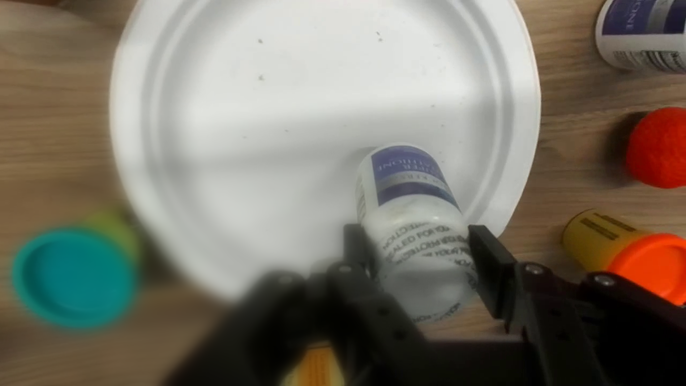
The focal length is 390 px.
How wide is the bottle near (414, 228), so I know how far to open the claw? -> 3.8 centimetres, roughly.
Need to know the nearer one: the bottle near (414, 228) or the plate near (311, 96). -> Going with the bottle.
